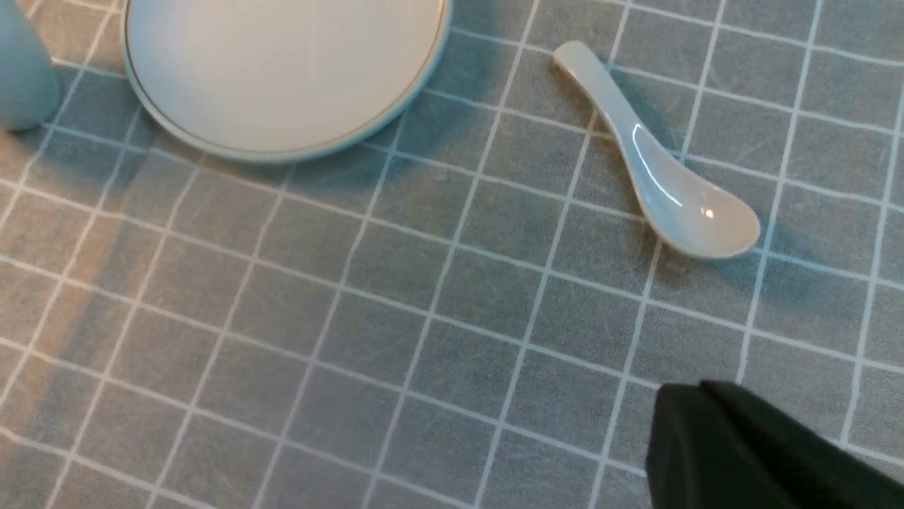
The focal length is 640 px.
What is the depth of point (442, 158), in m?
0.339
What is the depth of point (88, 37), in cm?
37.6
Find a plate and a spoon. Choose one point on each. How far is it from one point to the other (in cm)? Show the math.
Plate: pixel (271, 80), depth ≈ 34.5 cm
Spoon: pixel (701, 218), depth ≈ 30.1 cm
Gap across the image ≈ 22.8 cm
Depth gap = 34.5 − 30.1 = 4.4 cm
Total distance = √(gap across the image² + depth gap²) = √(22.8² + 4.4²) = 23.2 cm
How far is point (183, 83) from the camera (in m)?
0.347
